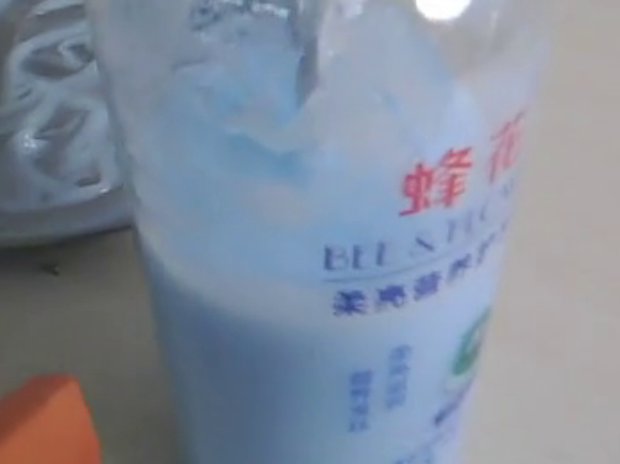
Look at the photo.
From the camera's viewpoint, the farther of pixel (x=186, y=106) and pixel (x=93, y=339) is pixel (x=93, y=339).
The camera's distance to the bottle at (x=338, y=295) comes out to 16.5 cm.
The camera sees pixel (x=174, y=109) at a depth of 15.1 cm.
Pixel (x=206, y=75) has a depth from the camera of 14.5 cm.
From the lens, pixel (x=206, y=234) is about 16.4 cm away.
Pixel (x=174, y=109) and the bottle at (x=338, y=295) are 4.5 cm apart.
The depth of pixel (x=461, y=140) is 14.6 cm.
